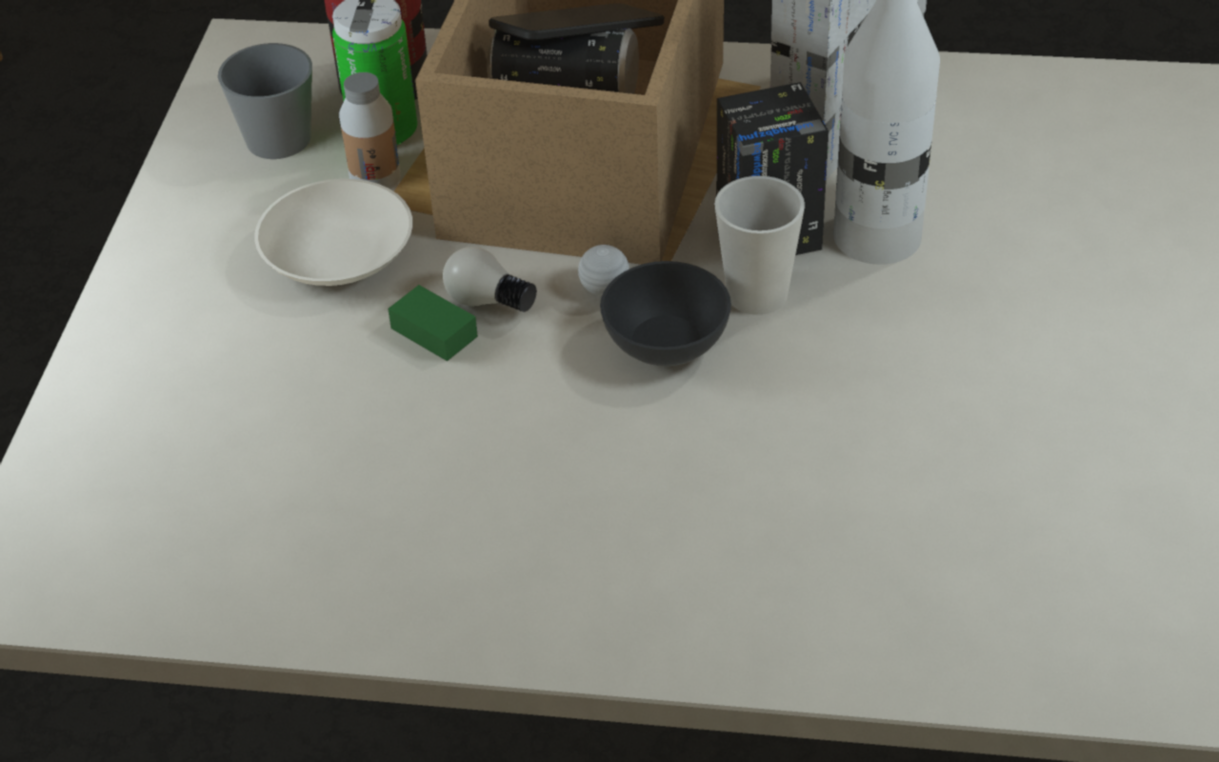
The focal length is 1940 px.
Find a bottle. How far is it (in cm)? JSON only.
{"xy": [369, 131], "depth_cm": 169.5}
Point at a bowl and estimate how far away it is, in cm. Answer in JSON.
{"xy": [333, 231], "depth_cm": 170.0}
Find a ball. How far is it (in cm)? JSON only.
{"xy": [601, 268], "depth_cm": 160.4}
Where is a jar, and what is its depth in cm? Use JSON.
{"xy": [377, 53], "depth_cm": 170.9}
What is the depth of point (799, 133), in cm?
157.2
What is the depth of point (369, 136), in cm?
169.9
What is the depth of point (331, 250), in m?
1.683
